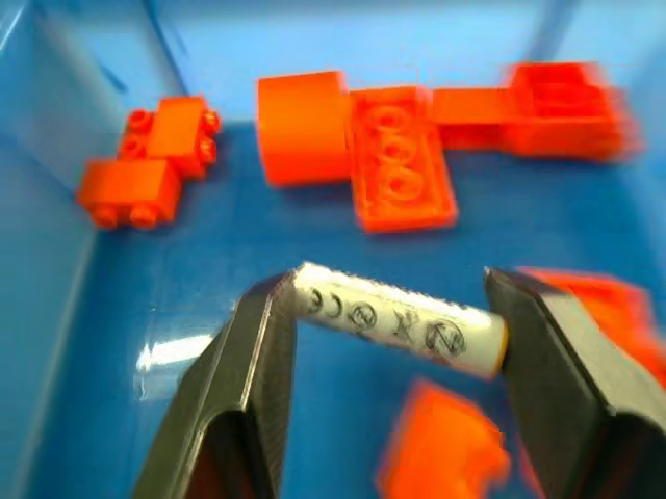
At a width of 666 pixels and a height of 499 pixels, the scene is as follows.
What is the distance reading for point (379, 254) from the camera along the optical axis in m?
0.15

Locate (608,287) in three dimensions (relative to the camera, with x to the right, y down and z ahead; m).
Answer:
(0.084, 0.011, 0.121)

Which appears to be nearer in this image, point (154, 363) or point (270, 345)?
point (270, 345)

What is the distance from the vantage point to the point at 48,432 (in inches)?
5.32

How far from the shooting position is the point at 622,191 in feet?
0.53

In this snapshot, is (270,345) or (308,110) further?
(308,110)

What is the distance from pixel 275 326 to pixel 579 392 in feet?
0.17

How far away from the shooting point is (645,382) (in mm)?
61

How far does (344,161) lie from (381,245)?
0.113 ft

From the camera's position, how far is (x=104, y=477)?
13.0 cm

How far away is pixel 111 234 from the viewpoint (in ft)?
0.55

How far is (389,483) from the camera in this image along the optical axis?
0.340 ft

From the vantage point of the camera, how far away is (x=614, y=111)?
0.508 ft

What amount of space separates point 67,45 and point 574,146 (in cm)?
20.4

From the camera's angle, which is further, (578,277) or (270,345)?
(578,277)

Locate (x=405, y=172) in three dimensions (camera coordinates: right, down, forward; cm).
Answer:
(2.9, -2.9, 15.4)

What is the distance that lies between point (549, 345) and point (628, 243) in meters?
0.11

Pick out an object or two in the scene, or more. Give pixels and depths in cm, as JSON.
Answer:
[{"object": "battery", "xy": [401, 321], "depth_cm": 9.1}]
